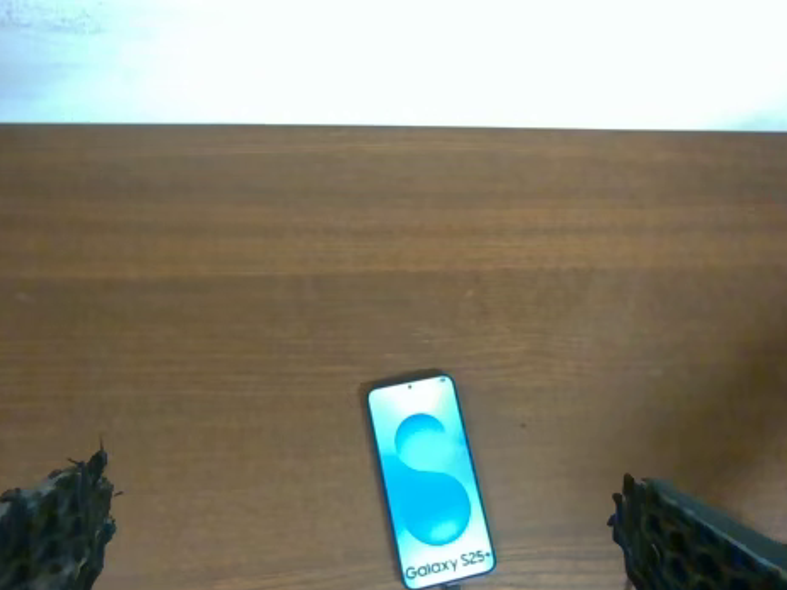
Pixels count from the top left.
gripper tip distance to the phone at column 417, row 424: 37 cm.
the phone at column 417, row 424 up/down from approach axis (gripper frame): Down: 21 cm.
